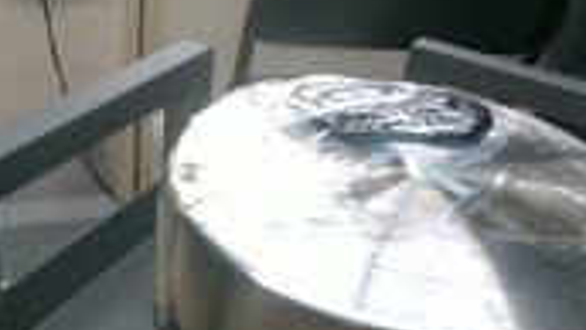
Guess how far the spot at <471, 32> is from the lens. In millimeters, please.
1038 millimeters
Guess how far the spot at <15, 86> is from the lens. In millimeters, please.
1488 millimeters
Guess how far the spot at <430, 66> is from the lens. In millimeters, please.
334 millimeters
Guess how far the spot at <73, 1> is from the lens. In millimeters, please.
1451 millimeters
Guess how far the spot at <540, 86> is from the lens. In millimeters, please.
298 millimeters
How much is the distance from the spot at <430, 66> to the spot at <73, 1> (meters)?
1.256 meters
